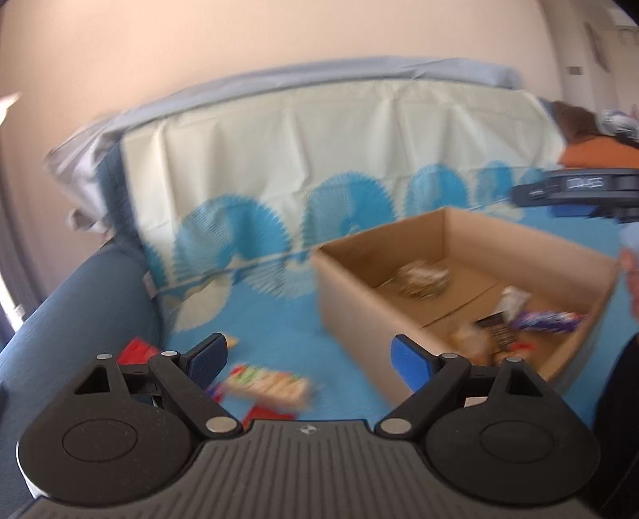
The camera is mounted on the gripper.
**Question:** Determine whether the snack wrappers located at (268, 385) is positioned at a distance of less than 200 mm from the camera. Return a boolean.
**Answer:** False

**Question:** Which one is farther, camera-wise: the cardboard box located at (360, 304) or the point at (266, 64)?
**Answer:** The point at (266, 64)

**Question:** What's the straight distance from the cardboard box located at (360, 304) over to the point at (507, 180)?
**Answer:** 954 mm

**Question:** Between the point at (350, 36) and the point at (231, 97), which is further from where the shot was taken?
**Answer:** The point at (350, 36)

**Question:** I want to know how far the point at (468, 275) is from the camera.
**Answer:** 463 mm

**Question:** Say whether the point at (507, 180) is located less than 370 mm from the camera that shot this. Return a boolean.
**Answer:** False

